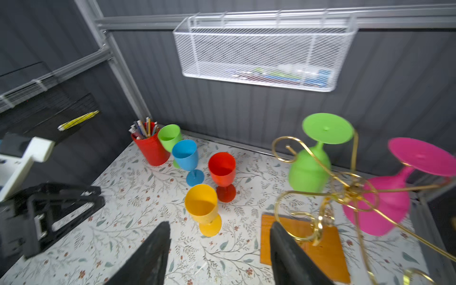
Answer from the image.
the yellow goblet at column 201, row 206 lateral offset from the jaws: left by 4.8 cm
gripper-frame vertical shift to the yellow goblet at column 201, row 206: down by 28.9 cm
